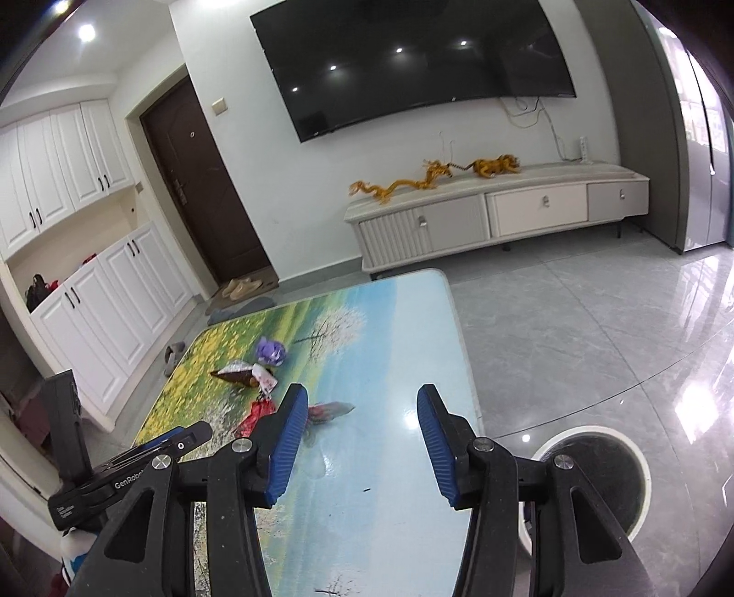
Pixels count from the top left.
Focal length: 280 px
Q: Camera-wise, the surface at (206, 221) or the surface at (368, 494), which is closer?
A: Going with the surface at (368, 494).
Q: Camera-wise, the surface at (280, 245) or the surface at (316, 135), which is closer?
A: Going with the surface at (316, 135).
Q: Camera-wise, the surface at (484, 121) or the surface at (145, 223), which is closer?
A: Going with the surface at (484, 121).
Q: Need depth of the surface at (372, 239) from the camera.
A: 1.24 metres.
